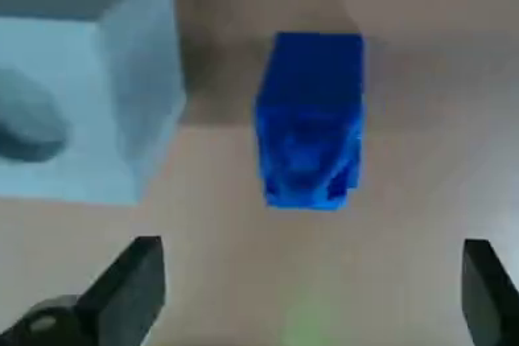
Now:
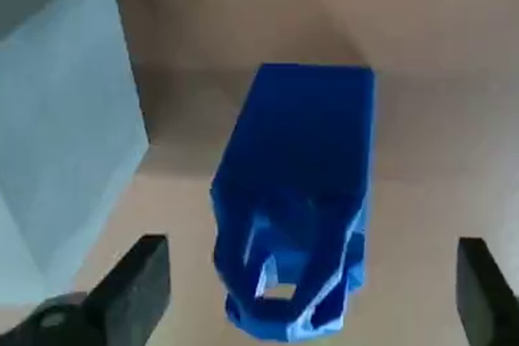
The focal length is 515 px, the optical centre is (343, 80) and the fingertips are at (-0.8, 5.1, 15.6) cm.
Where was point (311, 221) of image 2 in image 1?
[321, 135]
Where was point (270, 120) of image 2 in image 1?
[292, 67]
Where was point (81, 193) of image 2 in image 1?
[150, 125]
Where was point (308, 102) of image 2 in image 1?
[318, 56]
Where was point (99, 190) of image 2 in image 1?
[160, 126]
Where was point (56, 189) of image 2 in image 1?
[137, 116]
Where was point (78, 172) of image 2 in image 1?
[148, 109]
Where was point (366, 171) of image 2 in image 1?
[360, 104]
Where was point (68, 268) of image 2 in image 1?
[142, 179]
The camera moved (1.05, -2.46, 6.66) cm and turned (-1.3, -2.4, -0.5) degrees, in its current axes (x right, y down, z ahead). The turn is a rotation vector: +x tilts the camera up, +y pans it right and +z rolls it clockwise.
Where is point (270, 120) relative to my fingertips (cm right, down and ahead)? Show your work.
Same point in image 1: (292, 67)
Lens distortion: small
With the camera's turn undone = (292, 67) rotated by (1.3, 2.4, 0.5) degrees = (314, 55)
Parallax in y = 55 − 120 = -65 px
Pixels from centre = 55 − 80 = -25 px
Depth = (focal length × move down − pixels from centre × move ahead) / parallax = (515 × (-2.46) − (-25) × 6.66) / (-65) = (-1266.9 − (-166.5)) / (-65) = -1100.4 / (-65) = 16.9 cm
Right of the camera = (x − centre x) × depth / focal length = (270 − 343) × 16.9 / 515 = -2.4 cm
Down from the camera = (y − centre y) × depth / focal length = (120 − 80) × 16.9 / 515 = 1.3 cm
Offset = (right, down, depth) − fingertips = (-2.4, 1.3, 16.9) − (-0.8, 5.1, 15.6) = (-1.6, -3.8, 1.3) cm
Would closing now pinch that exact spot? no
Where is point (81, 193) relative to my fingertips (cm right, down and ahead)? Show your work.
Same point in image 1: (150, 125)
Lens distortion: small
With the camera's turn undone = (150, 125) rotated by (1.3, 2.4, 0.5) degrees = (174, 111)
Parallax in x = 174 − 81 = 93 px
Pixels from centre = 174 − 343 = -169 px
Depth = (focal length × move right − pixels from centre × move ahead) / parallax = (515 × 1.05 − (-169) × 6.66) / 93 = (540.75 − (-1125.54)) / 93 = 1666.29 / 93 = 17.9 cm
Right of the camera ≈ -9.2 cm
Down from the camera ≈ 4.0 cm
Offset = (right, down, depth) − fingertips = (-9.2, 4.0, 17.9) − (-0.8, 5.1, 15.6) = (-8.4, -1.1, 2.3) cm
Would closing now pinch that exact spot? no
